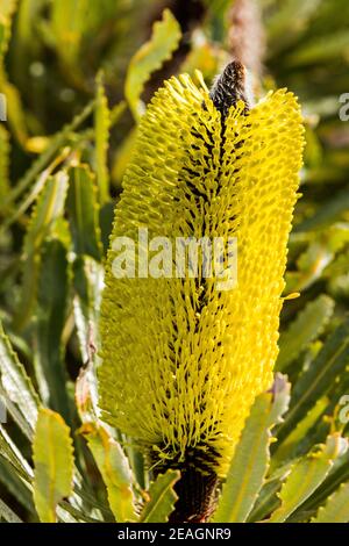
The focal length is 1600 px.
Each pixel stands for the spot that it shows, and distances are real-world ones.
Distance between the spot at pixel column 201, row 383 and the spot at pixel column 253, row 430 please
Around 4.5 centimeters.
If you measured from the camera, would the dark brown flower tip at column 230, row 88 or the green leaf at column 52, row 328 be closer?
The dark brown flower tip.
Can you tell if the spot at pixel column 201, row 383 is more than 100 centimeters away from the camera? (yes/no)
No.
What's the depth to the spot at pixel column 196, row 171?
Around 61.5 centimeters.
Along the viewing direction, how far away is the dense yellow florets at column 169, row 320?
Around 62.3 centimeters.
Depth estimate for the spot at pixel column 137, row 215, please.
Around 62.9 centimeters.
I need to know: is the spot at pixel column 253, row 430 over 40 centimeters from the camera? (yes/no)
Yes.
